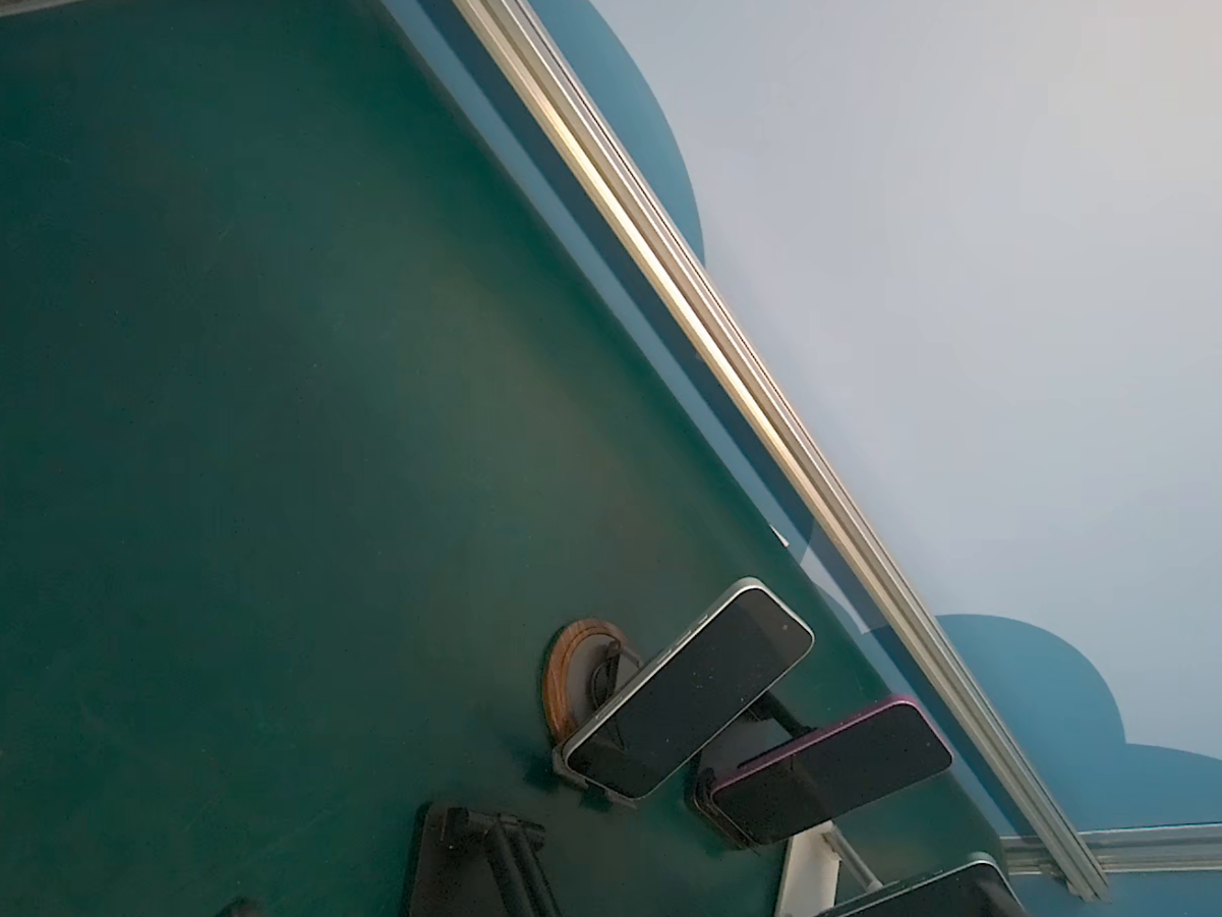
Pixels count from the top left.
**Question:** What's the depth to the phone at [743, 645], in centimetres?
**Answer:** 35.9 cm from the camera.

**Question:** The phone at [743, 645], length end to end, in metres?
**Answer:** close to 0.145 m

